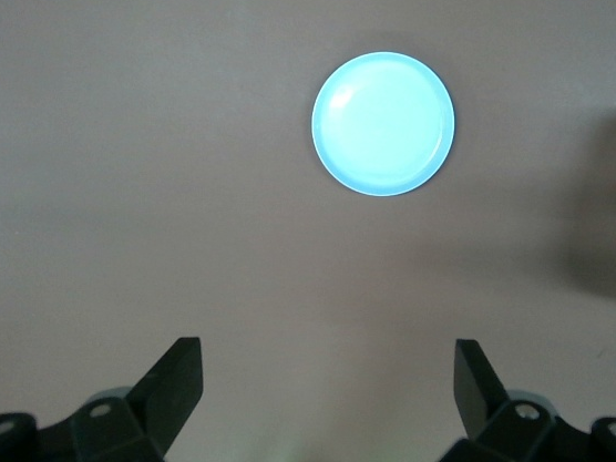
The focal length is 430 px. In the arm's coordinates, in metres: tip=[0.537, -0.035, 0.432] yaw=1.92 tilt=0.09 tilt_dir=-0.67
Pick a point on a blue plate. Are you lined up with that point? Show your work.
Blue plate: at (381, 115)
Spot straight below the gripper: (370, 203)
Gap right in the image ~ 0.017 m
Gap up in the image ~ 0.118 m
Image right, in the arm's axes = (cos(yaw), sin(yaw)) = (cos(1.92), sin(1.92)) = (-0.342, 0.940)
Image up, in the arm's axes = (-sin(yaw), cos(yaw)) = (-0.940, -0.342)
Move = gap right * image right + gap up * image up = 0.017 * (-0.342, 0.940) + 0.118 * (-0.940, -0.342) = (-0.117, -0.024) m
New position = tip + move = (0.537, -0.035) + (-0.117, -0.024) = (0.420, -0.059) m
Distance to move = sqrt((-0.117)**2 + (-0.024)**2) = 0.119 m
Lined up (within 0.02 m)? 0.119 >= 0.02, so no
